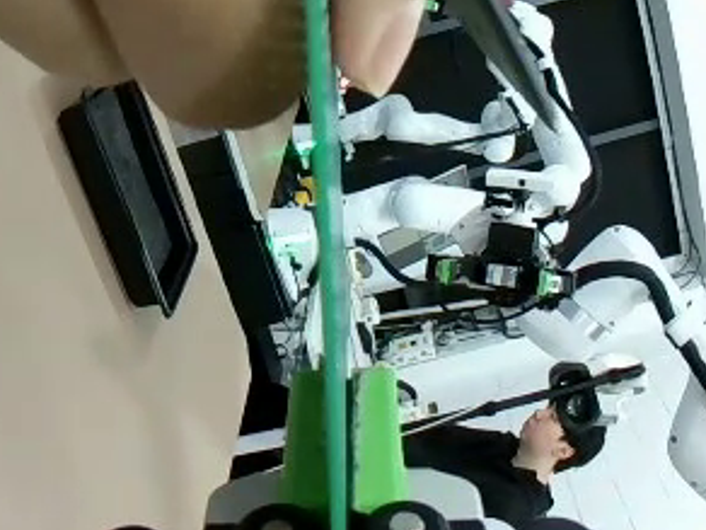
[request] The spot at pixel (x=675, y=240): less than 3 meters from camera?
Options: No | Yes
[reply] No
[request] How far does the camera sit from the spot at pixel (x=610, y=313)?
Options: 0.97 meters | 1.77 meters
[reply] 0.97 meters
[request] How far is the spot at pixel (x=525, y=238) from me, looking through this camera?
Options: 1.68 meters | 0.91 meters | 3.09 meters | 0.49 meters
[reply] 0.91 meters
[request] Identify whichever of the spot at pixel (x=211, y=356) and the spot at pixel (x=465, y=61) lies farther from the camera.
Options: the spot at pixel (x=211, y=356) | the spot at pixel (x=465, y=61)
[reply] the spot at pixel (x=465, y=61)
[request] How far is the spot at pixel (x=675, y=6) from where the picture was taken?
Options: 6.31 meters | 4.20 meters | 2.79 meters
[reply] 4.20 meters
